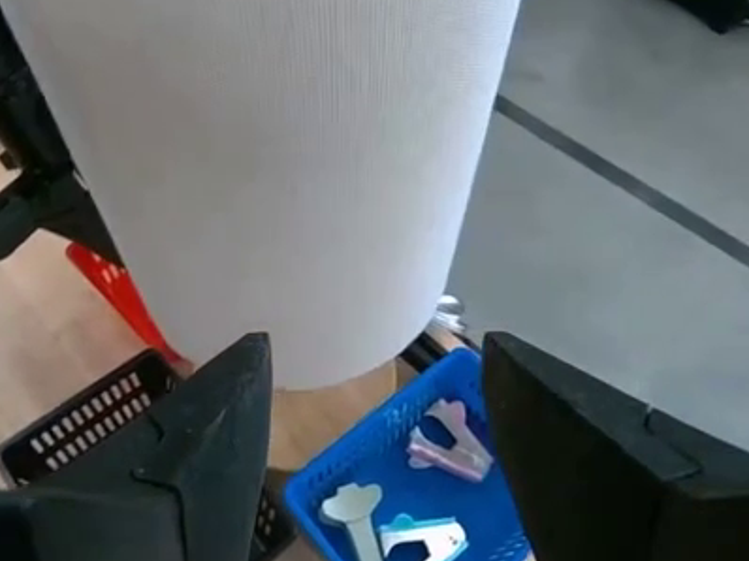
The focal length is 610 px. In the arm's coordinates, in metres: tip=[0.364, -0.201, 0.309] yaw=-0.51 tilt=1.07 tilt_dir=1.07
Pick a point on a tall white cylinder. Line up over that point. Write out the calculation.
Tall white cylinder: at (264, 46)
Where the gripper would land: below the picture
Error right in the picture ≈ -0.023 m
Error up in the picture ≈ 0.062 m
Picture right, in the arm's axes = (cos(yaw), sin(yaw)) = (cos(-0.51), sin(-0.51)) = (0.873, -0.488)
Picture up, in the arm's axes = (-sin(yaw), cos(yaw)) = (0.488, 0.873)
Move = error right × picture right + error up × picture up = -0.023 × (0.873, -0.488) + 0.062 × (0.488, 0.873) = (0.010, 0.065) m
Goal = tip + move = (0.364, -0.201) + (0.010, 0.065) = (0.374, -0.136) m
Distance to move = √(0.010² + 0.065²) = 0.066 m
Lined up to begin with (within 0.02 m)? 0.066 ≥ 0.02, so no
